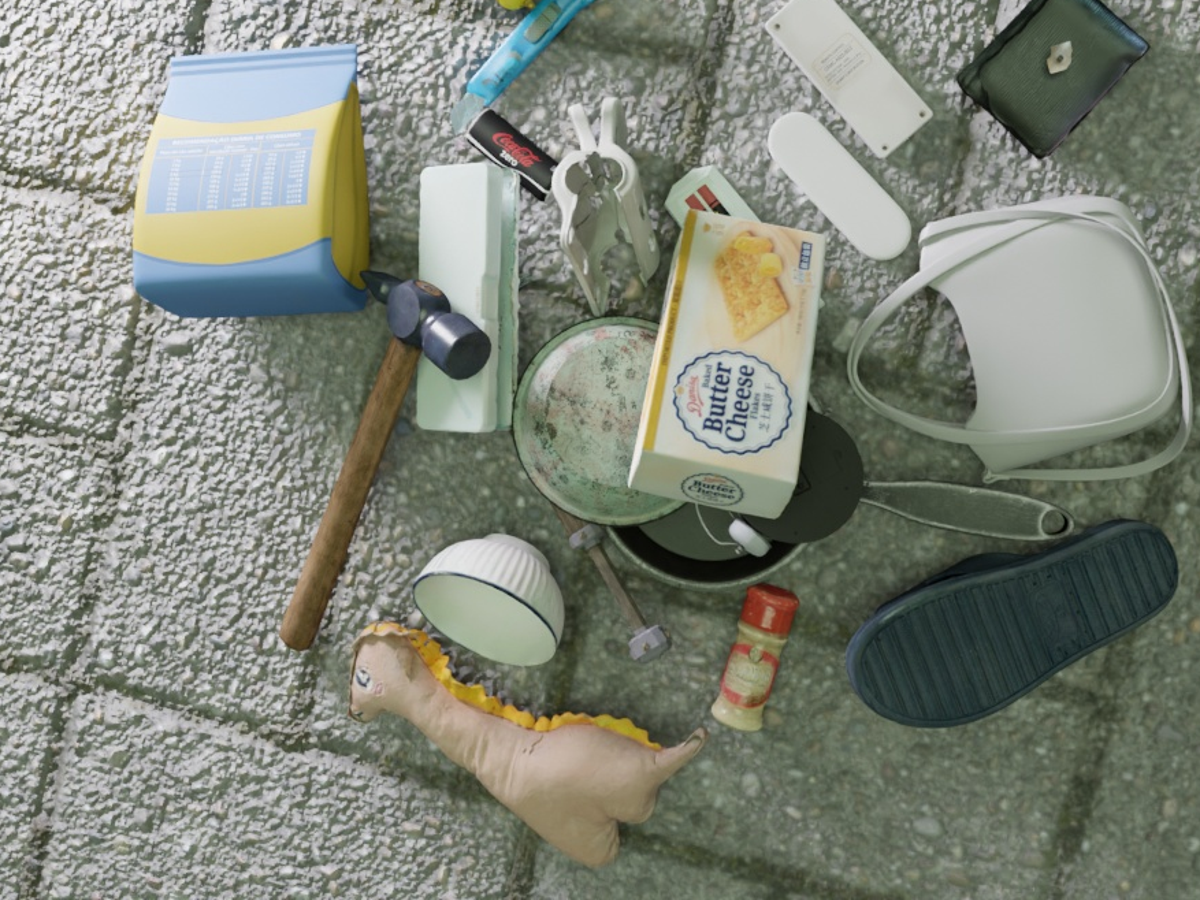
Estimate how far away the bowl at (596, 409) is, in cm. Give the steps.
Opposite edges: (602, 316), (602, 524)
True size ~ 15.0 cm
Apparent size = 524 - 316 = 208 px
Focal length ~ 1260 px
Distance = focal length * true size / apparent size = 1260 * 15.0 / 208 = 90.9 cm
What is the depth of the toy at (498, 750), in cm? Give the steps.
Opposite edges: (353, 647), (691, 762)
True size ~ 27.5 cm
Apparent size = sqrt((691 - 353)**2 + (762 - 647)**2) = 357 px
Distance = focal length * true size / apparent size = 1260 * 27.5 / 357 = 97.1 cm
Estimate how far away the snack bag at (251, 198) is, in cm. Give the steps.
Opposite edges: (256, 51), (256, 317)
True size ~ 20.3 cm
Apparent size = 317 - 51 = 266 px
Distance = focal length * true size / apparent size = 1260 * 20.3 / 266 = 96.2 cm
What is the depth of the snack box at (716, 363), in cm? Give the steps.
Opposite edges: (762, 223), (708, 506)
True size ~ 19.8 cm
Apparent size = sqrt((762 - 708)**2 + (506 - 223)**2) = 288 px
Distance = focal length * true size / apparent size = 1260 * 19.8 / 288 = 86.6 cm
